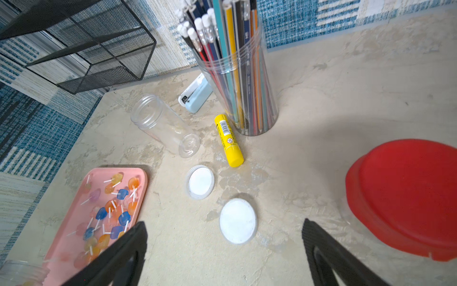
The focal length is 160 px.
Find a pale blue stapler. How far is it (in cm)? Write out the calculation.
Pixel: (195, 95)
Edge pixels: (188, 86), (205, 101)
Apparent size = √((205 − 188)² + (101 − 86)²) = 23 px
Real size ≈ 5.4 cm
Depth = focal length × real size ÷ apparent size = 160 × 5.4 ÷ 23 = 37.6 cm
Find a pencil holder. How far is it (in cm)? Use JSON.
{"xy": [241, 86], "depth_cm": 20.1}
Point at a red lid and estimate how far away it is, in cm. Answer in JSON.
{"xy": [405, 198], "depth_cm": 10.5}
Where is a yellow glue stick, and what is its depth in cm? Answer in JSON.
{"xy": [228, 139], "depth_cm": 27.3}
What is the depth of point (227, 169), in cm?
27.8
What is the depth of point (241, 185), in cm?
25.6
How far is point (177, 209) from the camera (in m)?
0.28
